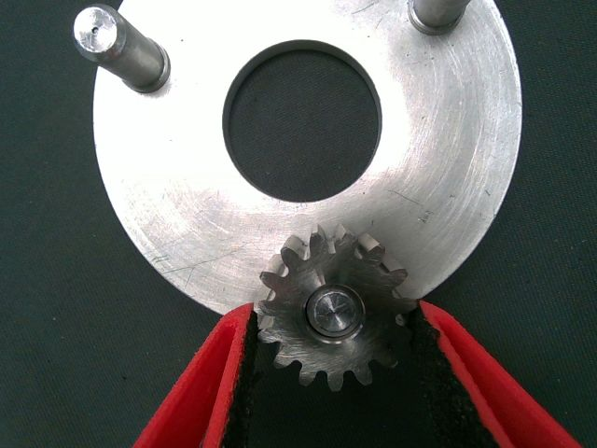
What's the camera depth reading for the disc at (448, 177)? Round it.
11 cm

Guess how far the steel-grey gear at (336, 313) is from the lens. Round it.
9 cm

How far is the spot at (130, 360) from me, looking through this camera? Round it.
13 cm

